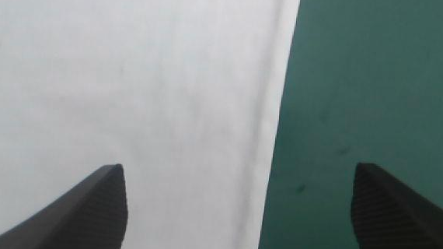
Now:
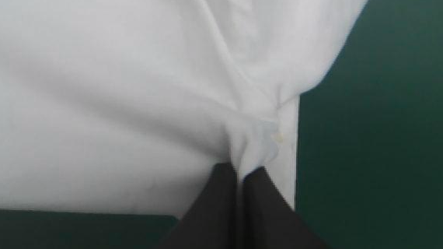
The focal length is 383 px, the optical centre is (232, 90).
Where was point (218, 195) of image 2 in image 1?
on the gripper
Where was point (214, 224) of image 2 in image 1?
on the gripper
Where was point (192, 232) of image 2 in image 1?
on the gripper
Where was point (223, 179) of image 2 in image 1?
on the gripper
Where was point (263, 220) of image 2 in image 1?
on the gripper
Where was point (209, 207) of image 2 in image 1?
on the gripper
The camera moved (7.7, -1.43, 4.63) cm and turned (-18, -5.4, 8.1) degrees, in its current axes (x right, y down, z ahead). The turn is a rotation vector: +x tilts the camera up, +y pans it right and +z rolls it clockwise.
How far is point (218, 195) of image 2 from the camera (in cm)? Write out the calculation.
In image 1: it moves with the camera, so can't triangulate
Depth by eye ≈ 9.6 cm
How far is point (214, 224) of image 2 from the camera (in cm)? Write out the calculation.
In image 1: it moves with the camera, so can't triangulate
Depth by eye ≈ 8.4 cm
